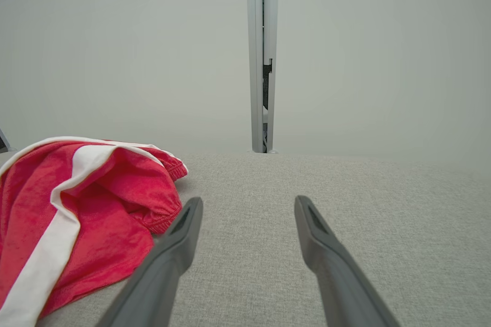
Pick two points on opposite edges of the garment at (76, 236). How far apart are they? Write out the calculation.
Actual span ≈ 14.4 cm
Opposite edges: (27, 147), (103, 286)
Span in the image = √((103 − 27)² + (286 − 147)²) = 158 px
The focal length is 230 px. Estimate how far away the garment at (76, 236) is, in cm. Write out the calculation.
Depth = focal length × actual span / span in the image = 230 × 14.4 / 158 = 21.0 cm
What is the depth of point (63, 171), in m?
0.211
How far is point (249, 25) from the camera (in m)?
0.554
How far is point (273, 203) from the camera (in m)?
0.278
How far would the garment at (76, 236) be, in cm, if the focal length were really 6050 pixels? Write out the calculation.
Depth = focal length × actual span / span in the image = 6050 × 14.4 / 158 = 551.4 cm
